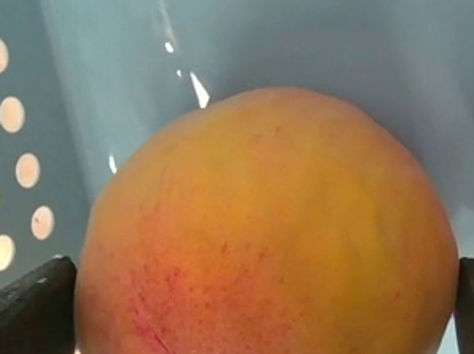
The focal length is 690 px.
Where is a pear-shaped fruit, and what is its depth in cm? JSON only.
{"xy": [264, 286], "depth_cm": 11.4}
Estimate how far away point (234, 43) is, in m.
0.17
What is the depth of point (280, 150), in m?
0.12
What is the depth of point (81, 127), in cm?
18.8
